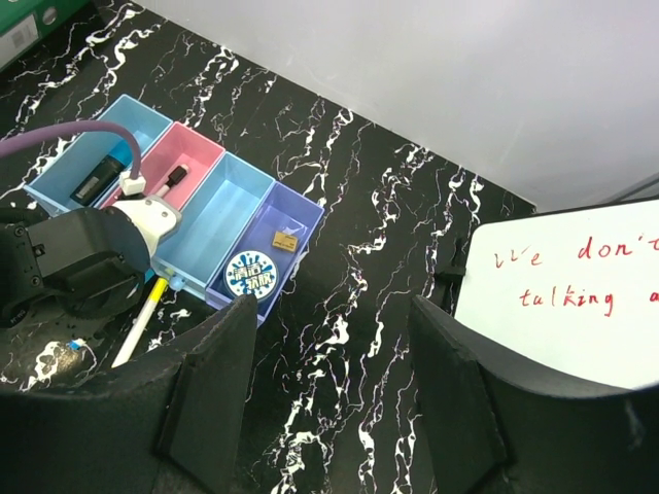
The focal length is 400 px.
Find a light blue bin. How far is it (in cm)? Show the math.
Position in the image: (218, 213)
Edges: (173, 286), (247, 164)
Apparent span = sqrt((247 - 173)**2 + (286 - 164)**2) = 143 px
Actual span ~ 18.1 cm
Distance = focal length * actual span / apparent span = 400 * 18.1 / 143 = 50.6 cm
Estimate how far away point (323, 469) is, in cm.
49.1
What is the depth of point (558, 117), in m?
0.55
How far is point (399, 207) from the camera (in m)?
0.64
